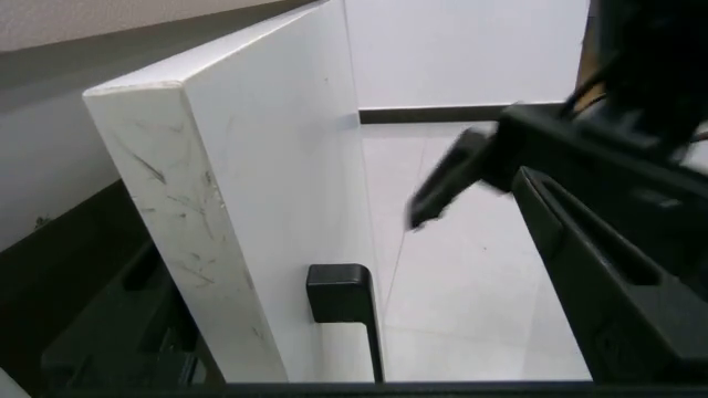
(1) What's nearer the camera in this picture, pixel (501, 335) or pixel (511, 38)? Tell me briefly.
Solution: Pixel (501, 335) is closest.
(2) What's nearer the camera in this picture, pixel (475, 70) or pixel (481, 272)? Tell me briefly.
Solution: Pixel (481, 272) is closest.
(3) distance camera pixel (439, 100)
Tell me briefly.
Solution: 1.5 metres, roughly.
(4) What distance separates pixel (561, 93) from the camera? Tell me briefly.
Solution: Somewhere near 1.4 metres.
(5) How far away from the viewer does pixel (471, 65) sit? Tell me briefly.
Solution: 1.4 metres or so.
